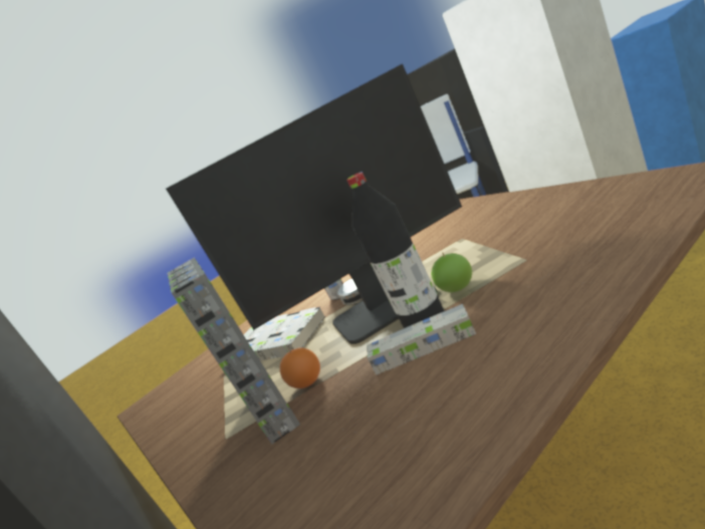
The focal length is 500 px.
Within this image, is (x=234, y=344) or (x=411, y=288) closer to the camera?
(x=234, y=344)

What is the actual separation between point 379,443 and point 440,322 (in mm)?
242

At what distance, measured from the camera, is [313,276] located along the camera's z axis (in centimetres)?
103.5

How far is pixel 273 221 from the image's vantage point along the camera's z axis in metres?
0.990

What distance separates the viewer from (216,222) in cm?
95.7

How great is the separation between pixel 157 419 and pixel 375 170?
2.471 feet

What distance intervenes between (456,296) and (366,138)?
37.0 cm

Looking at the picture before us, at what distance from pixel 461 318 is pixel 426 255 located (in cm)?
45.7

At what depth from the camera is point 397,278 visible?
90.1 cm

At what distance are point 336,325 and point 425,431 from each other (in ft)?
1.507

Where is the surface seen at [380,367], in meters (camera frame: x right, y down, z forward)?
(0.048, 0.182, 0.865)

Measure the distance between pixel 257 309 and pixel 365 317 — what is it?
234 mm

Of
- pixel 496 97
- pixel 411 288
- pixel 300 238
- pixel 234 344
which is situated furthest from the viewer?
pixel 496 97

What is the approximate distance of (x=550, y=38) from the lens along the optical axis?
156.1cm

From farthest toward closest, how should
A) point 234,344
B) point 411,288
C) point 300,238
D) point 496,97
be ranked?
point 496,97 → point 300,238 → point 411,288 → point 234,344

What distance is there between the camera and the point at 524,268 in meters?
0.971

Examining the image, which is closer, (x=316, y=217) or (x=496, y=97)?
(x=316, y=217)

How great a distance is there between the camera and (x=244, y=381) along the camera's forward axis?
79.2 centimetres

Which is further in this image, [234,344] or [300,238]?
[300,238]

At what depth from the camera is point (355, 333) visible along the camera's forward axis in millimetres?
1033

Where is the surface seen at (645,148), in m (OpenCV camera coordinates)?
(1.276, -0.507, 2.188)

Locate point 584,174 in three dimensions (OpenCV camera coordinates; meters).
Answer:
(0.799, -0.310, 1.722)

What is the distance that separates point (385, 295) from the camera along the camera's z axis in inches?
43.41
